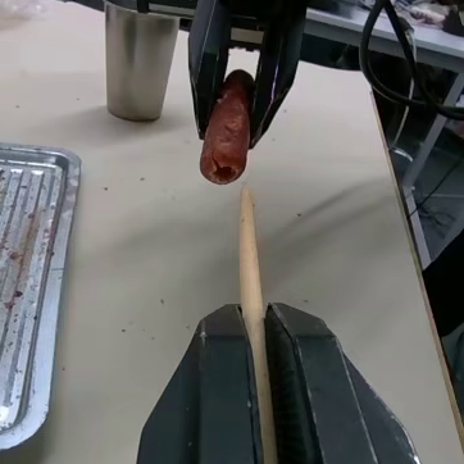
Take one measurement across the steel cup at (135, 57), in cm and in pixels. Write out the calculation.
Actual size ≈ 5.3 cm
Opposite edges: (105, 57), (172, 57)
Apparent size = 172 - 105 = 67 px
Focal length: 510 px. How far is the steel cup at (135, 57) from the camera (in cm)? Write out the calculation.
Distance = focal length * actual size / apparent size = 510 * 5.3 / 67 = 40.3 cm
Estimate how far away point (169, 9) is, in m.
0.233
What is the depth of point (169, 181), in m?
0.351
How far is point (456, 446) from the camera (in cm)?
22.0
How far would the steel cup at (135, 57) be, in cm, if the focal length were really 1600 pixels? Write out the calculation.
Distance = focal length * actual size / apparent size = 1600 * 5.3 / 67 = 126.6 cm
